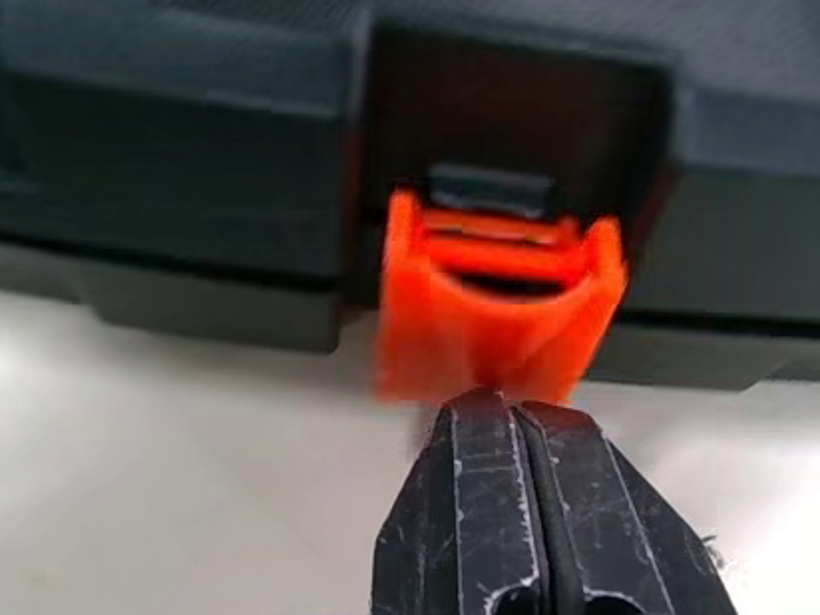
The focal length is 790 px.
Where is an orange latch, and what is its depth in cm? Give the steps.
Location: (498, 301)
Endpoints: (383, 293), (612, 314)
Apparent size = sqrt((612 - 383)^2 + (314 - 293)^2) = 230 px
Actual size: about 2.5 cm
Distance from the camera = focal length * actual size / apparent size = 790 * 2.5 / 230 = 8.6 cm
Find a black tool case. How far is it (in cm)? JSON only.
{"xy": [761, 46], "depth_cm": 8.3}
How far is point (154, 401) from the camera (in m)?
0.12
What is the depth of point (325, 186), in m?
0.09
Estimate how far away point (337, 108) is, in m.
0.08
